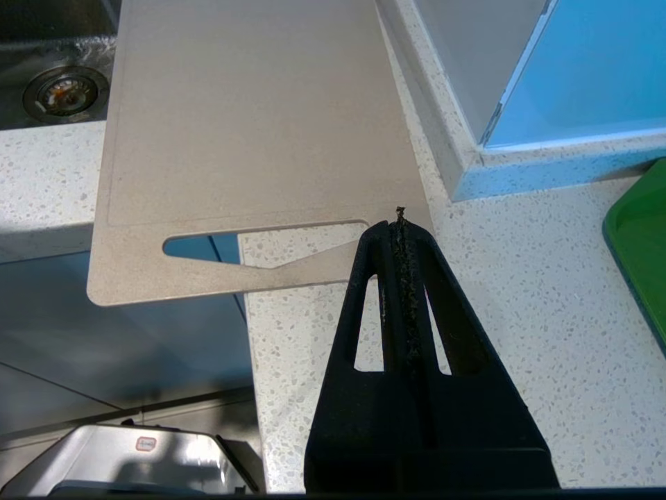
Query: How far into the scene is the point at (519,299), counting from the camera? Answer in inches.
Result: Approximately 11.7 in.
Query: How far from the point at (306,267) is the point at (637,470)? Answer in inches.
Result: Approximately 9.1 in.
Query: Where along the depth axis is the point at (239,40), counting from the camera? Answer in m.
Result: Approximately 0.400 m.
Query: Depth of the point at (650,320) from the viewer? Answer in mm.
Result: Approximately 293 mm.
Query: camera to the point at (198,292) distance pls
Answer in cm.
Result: Approximately 29.3 cm.
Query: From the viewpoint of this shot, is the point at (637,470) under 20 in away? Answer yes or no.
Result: Yes.
